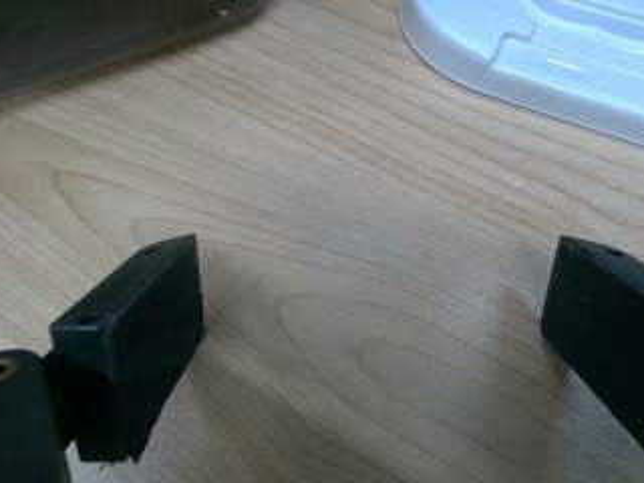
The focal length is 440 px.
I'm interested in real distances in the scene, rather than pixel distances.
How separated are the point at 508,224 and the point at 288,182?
0.194ft

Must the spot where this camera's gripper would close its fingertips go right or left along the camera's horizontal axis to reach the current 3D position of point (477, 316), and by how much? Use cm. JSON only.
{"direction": "right", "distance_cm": 2.6}

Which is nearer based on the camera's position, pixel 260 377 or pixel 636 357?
pixel 636 357

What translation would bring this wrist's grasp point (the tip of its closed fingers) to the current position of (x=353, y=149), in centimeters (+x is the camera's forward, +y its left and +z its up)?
(1.3, 0.2, 3.3)

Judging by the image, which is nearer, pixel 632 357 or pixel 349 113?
pixel 632 357

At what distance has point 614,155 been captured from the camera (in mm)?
122

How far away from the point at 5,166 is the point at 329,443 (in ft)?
0.385

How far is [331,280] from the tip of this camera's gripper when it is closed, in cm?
1.1

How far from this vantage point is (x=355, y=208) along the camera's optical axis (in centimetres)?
11.6

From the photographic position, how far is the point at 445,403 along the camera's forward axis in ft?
0.304

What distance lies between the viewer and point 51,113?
0.135 metres

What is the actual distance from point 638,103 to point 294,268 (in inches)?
4.17

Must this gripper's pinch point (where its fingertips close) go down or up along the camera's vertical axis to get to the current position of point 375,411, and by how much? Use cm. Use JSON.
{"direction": "down", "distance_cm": 3.0}

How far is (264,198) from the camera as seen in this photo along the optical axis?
118 millimetres

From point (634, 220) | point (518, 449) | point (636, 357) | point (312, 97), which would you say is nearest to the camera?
point (636, 357)

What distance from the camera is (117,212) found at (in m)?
0.117

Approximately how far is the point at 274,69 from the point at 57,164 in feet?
0.232

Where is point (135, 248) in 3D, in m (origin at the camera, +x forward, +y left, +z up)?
(0.112, 0.048, -0.002)

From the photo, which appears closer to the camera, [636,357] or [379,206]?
[636,357]

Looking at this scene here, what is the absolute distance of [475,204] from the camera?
0.116m

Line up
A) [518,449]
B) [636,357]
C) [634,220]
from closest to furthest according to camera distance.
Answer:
[636,357], [518,449], [634,220]

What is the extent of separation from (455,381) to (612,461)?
0.110 feet

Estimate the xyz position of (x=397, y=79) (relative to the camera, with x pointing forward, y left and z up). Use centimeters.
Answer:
(13.8, -2.4, 5.1)

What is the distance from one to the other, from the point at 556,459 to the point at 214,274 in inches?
3.34

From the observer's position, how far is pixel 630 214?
0.370ft

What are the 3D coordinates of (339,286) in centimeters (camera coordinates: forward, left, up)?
(10.6, -0.4, -1.1)

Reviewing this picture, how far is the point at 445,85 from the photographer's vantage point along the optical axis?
13.6 centimetres
